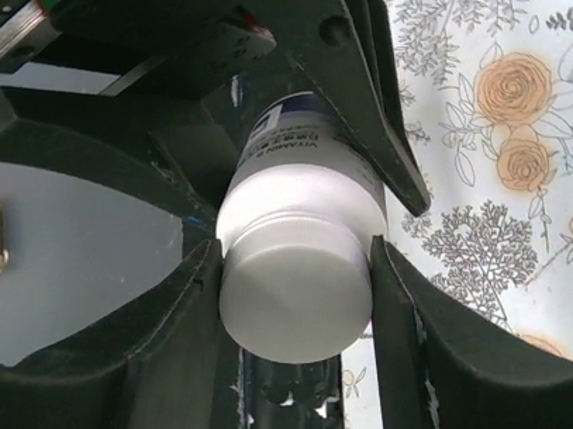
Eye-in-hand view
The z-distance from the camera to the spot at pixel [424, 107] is 31.4 cm.
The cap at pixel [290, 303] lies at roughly 13.9 cm from the camera.
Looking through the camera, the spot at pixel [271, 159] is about 15.6 cm away.
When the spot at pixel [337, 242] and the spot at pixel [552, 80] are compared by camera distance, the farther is the spot at pixel [552, 80].
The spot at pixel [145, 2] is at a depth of 13.4 cm.
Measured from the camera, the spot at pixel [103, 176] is 16.6 cm away.
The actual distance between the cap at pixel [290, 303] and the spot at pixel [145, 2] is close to 8.2 cm.
